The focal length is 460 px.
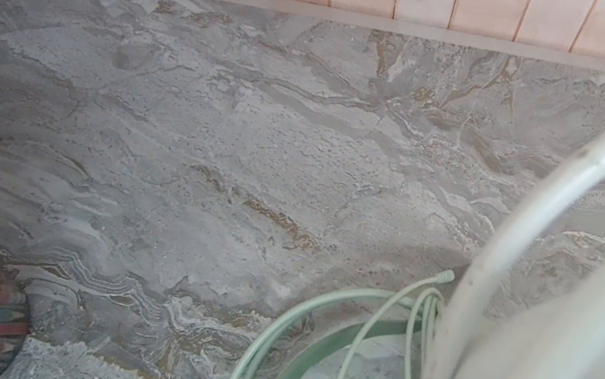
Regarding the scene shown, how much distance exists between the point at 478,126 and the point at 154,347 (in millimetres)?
312

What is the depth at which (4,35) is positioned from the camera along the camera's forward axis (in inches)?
19.66

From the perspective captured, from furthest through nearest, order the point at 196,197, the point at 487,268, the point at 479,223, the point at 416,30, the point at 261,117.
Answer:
the point at 416,30 > the point at 261,117 > the point at 196,197 > the point at 479,223 > the point at 487,268

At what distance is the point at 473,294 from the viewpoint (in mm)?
80

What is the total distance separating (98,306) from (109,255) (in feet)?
0.117

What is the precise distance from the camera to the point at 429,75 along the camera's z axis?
1.482 ft

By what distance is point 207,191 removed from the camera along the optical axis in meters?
0.412

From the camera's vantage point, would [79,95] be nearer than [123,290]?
No

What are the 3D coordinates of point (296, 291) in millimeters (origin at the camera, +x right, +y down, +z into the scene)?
(-1, 72, 367)

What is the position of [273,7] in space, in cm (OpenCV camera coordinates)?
(-2.4, -17.6, 51.0)

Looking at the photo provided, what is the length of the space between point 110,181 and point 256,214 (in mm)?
115

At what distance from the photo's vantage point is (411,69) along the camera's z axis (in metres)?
0.457

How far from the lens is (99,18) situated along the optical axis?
50.4 centimetres

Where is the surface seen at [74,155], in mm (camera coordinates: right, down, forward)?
(-171, -25, 436)

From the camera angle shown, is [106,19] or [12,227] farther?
[106,19]

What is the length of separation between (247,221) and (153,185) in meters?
0.080

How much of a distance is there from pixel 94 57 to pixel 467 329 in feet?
1.542

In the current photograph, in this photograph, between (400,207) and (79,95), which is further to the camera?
(79,95)

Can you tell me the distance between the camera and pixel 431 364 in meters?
0.085

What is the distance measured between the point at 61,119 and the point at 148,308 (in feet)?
0.581

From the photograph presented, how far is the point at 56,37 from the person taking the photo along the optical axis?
1.623 feet

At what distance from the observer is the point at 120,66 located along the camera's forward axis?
0.476 m

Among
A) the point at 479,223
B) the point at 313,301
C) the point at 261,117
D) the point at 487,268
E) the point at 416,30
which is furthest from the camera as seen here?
the point at 416,30
